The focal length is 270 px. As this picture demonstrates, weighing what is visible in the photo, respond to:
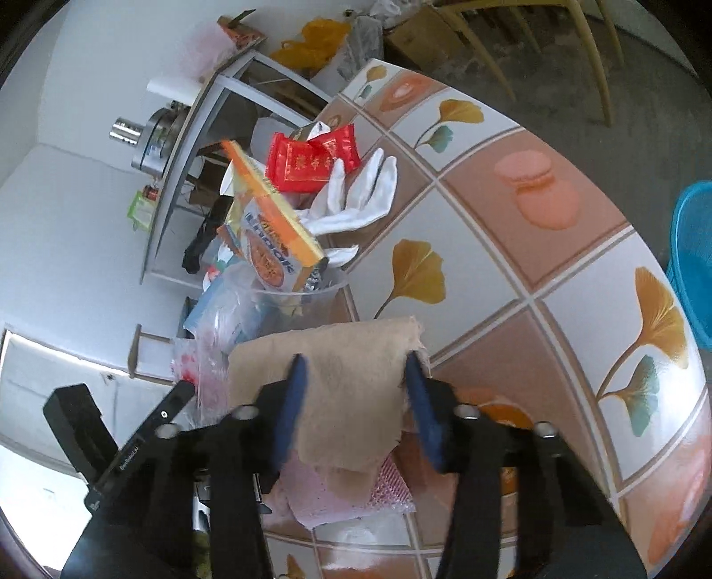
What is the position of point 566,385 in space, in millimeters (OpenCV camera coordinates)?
(83, 35, 78)

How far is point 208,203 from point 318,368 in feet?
6.52

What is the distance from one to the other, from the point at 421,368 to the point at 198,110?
89.5 centimetres

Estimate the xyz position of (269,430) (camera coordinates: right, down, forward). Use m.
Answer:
(-0.025, 0.040, 0.072)

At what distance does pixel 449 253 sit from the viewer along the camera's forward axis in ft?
0.46

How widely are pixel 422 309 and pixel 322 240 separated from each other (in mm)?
133

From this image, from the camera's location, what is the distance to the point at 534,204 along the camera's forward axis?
111 mm

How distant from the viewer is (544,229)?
104mm

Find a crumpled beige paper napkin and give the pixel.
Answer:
(343,383)

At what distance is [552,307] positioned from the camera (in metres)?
0.09

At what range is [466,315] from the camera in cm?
12.3

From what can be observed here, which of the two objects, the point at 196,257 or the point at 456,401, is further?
the point at 196,257

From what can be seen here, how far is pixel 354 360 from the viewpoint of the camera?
123 mm

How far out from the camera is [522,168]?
121 mm

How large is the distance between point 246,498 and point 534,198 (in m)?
0.17

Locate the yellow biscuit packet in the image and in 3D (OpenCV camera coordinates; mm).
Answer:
(272, 250), at (-43, -24, 141)

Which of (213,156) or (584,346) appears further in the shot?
(213,156)

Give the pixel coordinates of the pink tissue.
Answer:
(321,495)

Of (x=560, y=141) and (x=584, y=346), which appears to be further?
(x=560, y=141)

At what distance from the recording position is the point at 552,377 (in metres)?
0.08
